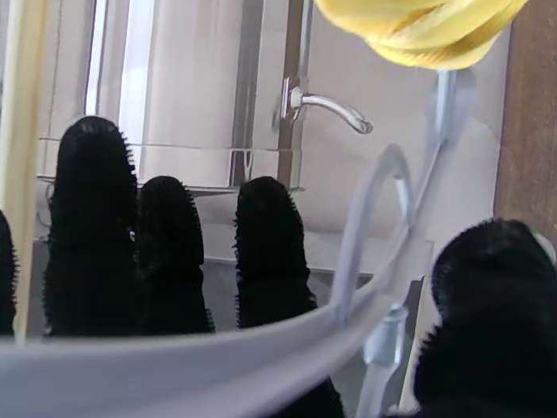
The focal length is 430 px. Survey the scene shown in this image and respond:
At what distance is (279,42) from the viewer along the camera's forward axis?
1.188ft

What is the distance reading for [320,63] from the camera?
36.4cm

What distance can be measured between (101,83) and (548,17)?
0.365 metres

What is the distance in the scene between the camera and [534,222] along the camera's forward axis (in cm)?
38.9

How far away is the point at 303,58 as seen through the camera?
0.363 meters

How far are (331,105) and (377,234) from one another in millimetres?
111

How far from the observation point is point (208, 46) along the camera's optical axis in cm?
36.2

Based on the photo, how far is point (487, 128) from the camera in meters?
0.378

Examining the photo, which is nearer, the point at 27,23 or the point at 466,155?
the point at 27,23

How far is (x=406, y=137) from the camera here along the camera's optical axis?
37.1 centimetres

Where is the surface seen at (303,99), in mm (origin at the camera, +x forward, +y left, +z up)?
(362, -18, 89)

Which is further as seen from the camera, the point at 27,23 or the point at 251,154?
the point at 251,154

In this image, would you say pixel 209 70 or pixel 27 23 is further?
pixel 209 70

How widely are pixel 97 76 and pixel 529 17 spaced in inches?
13.92

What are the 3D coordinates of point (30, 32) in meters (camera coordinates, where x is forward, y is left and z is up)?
(0.149, 0.095, 0.068)

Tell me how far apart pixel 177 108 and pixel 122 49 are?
7.5cm

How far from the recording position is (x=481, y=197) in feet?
1.253

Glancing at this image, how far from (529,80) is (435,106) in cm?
7.4

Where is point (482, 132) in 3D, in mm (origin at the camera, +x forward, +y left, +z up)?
(378, -157, 61)

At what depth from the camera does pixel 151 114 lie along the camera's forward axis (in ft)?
1.185
